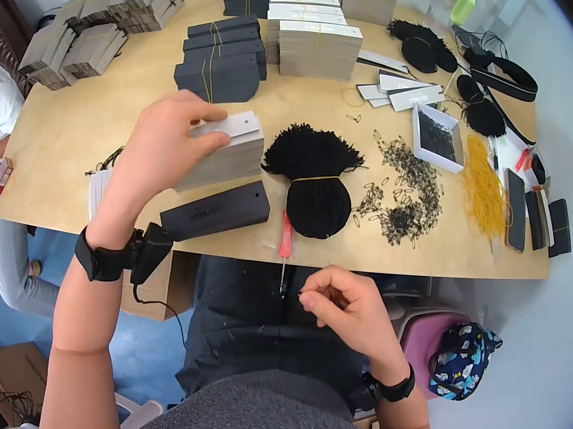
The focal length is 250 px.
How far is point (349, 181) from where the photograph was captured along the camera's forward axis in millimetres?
354

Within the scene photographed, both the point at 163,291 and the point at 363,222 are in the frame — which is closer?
the point at 363,222

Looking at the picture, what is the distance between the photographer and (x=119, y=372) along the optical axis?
34.51 inches

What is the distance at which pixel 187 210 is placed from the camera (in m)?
0.26

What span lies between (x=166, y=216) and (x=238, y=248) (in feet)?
0.35

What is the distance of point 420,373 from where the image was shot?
20.78 inches

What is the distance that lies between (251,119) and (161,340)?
40.57 inches

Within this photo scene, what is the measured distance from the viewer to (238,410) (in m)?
0.21

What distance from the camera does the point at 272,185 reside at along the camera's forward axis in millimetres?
346

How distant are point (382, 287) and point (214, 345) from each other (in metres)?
0.85

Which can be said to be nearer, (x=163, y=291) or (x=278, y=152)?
(x=278, y=152)

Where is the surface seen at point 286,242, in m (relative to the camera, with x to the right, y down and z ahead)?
(0.000, 0.036, 0.324)

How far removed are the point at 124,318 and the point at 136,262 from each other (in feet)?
3.27

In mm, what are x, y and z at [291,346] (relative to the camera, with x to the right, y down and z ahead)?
(16, 240, 412)

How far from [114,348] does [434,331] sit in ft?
4.46

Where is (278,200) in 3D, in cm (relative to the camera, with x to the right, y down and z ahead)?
(-1.1, -1.8, 34.2)

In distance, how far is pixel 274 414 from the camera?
210 millimetres

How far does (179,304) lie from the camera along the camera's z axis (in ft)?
2.71

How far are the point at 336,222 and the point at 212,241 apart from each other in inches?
6.59

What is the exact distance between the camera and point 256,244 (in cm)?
32.7

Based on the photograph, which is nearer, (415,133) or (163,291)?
(415,133)
